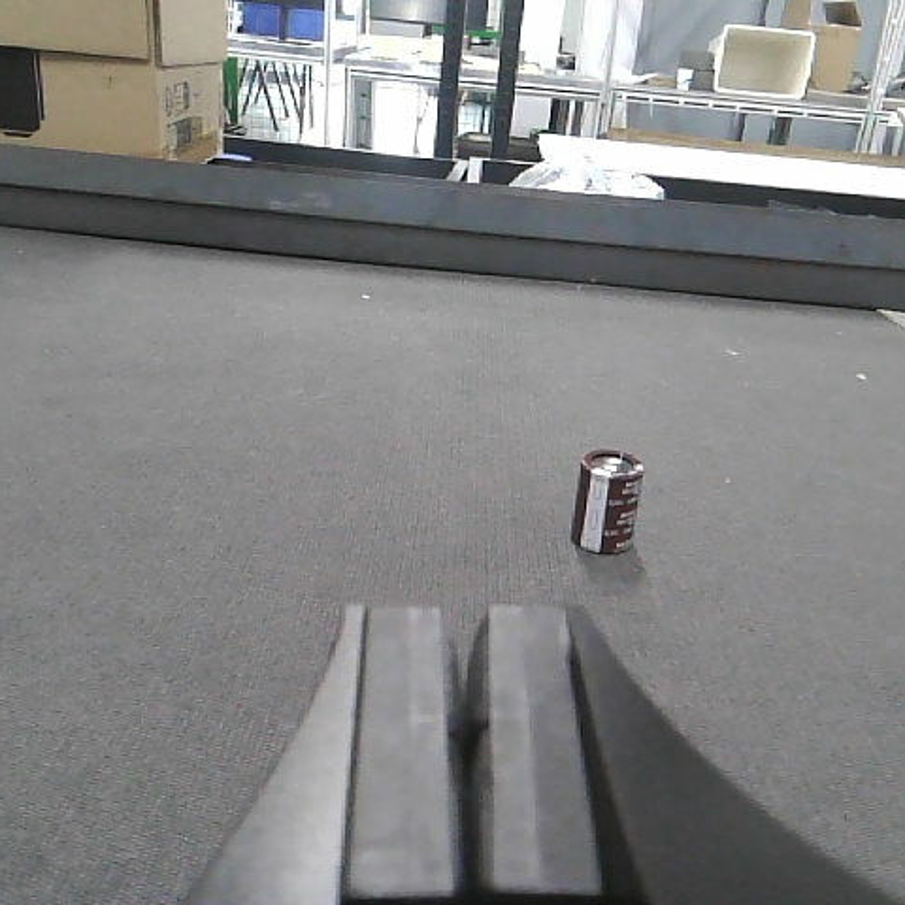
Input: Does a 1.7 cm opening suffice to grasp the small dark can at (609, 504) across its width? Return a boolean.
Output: false
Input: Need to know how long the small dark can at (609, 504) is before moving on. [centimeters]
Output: 4.8 cm
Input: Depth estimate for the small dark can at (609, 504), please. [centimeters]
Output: 43.2 cm
